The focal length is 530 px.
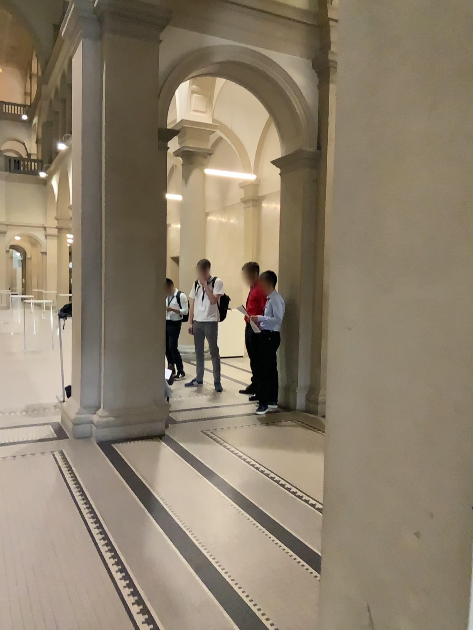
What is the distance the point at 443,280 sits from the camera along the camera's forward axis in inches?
46.5

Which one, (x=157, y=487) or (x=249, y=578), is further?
(x=157, y=487)

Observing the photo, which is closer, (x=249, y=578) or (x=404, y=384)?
(x=404, y=384)

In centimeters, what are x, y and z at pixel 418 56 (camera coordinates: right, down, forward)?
(43, -59, 123)

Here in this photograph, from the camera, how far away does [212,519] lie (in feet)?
11.3

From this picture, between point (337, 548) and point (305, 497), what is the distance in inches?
93.4

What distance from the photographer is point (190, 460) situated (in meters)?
4.59

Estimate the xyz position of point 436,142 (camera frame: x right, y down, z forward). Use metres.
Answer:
(0.45, -0.37, 1.19)

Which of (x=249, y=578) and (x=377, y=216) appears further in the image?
(x=249, y=578)

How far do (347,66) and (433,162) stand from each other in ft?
1.59

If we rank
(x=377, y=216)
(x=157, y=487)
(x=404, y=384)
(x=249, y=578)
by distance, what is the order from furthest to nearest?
(x=157, y=487), (x=249, y=578), (x=377, y=216), (x=404, y=384)

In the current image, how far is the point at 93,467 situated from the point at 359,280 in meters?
3.54

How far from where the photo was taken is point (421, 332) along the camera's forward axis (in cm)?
124

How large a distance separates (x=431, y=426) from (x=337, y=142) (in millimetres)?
830

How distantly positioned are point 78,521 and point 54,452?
1.43 m

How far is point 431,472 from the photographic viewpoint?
47.6 inches

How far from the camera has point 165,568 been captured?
2830 millimetres

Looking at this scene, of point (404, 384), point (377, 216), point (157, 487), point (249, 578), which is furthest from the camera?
point (157, 487)

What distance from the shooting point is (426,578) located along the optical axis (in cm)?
121

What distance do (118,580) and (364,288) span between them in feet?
7.05

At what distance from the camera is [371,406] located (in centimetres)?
140

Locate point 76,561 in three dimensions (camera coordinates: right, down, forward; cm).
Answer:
(-87, 139, 289)

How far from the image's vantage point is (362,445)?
143 centimetres
